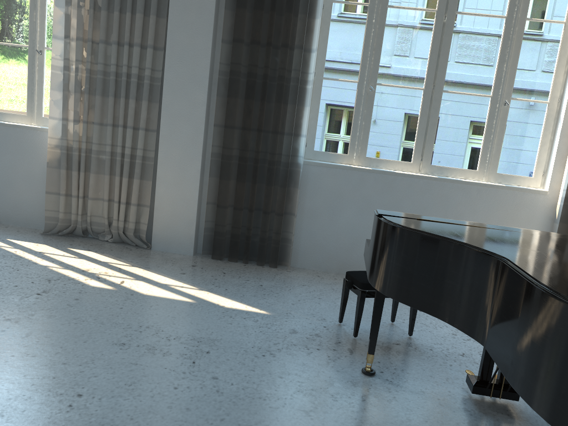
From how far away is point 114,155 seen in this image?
4.23 meters

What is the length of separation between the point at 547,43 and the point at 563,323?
11.3 feet

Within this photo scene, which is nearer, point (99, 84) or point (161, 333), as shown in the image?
point (161, 333)

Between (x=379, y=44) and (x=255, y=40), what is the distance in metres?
0.99

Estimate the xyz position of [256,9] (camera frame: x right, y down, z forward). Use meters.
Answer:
(-0.21, -1.63, 3.82)

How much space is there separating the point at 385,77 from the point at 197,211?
6.27 ft

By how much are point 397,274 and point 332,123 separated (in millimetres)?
2404

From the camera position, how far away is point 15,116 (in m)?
4.44

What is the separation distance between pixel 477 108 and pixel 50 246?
364 cm

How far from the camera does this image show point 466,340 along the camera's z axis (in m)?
3.04

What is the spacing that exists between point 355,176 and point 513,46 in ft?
5.18

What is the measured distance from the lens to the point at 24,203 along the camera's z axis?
4.46 meters

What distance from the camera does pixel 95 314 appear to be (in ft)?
9.04

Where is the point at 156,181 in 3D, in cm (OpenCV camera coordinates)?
(-111, -33, 428)

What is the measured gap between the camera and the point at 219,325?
2.82 metres

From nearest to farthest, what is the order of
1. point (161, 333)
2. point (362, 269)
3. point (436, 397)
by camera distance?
point (436, 397) < point (161, 333) < point (362, 269)

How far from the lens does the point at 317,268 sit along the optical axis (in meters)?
4.23

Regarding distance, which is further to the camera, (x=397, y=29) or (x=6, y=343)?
(x=397, y=29)

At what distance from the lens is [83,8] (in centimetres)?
402

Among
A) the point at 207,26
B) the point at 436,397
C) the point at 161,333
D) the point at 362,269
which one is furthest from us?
the point at 362,269

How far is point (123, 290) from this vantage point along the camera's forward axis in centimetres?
319

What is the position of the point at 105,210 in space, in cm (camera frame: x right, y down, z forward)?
(-154, -8, 425)

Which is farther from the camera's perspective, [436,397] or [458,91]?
[458,91]
